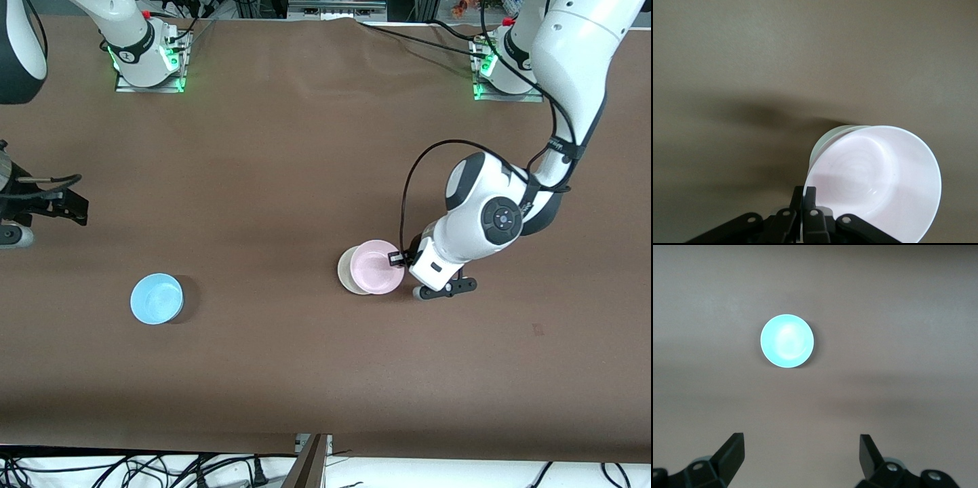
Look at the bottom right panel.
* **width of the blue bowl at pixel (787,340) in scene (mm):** 122
